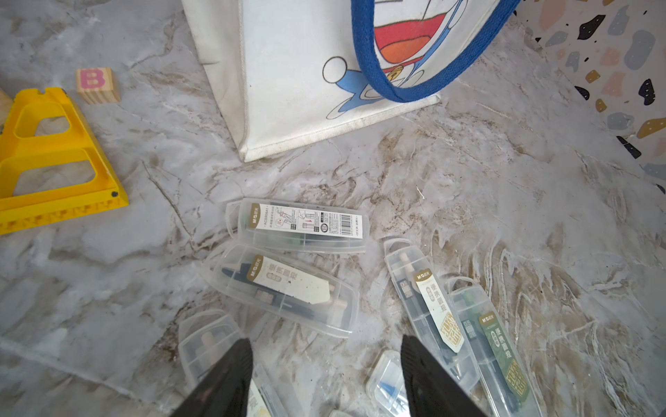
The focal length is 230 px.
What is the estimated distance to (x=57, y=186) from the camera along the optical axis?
207mm

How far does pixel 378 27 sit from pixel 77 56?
326mm

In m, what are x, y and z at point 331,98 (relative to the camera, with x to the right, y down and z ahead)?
(0.002, -0.117, 0.250)

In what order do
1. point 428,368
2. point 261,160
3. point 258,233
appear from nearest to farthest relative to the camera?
point 428,368 < point 258,233 < point 261,160

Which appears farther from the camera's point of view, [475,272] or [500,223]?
[500,223]

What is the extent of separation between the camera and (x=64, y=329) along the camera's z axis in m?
0.173

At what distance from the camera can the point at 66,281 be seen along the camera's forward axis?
184 millimetres

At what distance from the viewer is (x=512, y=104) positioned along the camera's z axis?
41.4 cm

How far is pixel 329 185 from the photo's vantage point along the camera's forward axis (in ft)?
0.891

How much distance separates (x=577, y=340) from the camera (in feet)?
0.883

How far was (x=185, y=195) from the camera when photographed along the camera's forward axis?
0.230 metres

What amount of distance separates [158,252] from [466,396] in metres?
0.236

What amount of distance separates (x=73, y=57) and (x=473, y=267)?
49.9 centimetres

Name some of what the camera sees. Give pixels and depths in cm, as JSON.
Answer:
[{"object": "yellow stand", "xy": [54, 162], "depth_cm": 21.0}, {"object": "canvas bag", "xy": [288, 72], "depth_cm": 19.9}, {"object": "compass sets", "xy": [252, 281], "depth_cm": 21.0}, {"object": "table", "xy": [468, 188], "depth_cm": 31.7}]

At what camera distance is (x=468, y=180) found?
322 mm

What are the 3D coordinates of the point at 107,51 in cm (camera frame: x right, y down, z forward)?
(-25.5, -17.8, 26.9)

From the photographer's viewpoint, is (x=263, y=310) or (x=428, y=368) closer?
(x=428, y=368)

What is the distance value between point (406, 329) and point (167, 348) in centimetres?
20.9
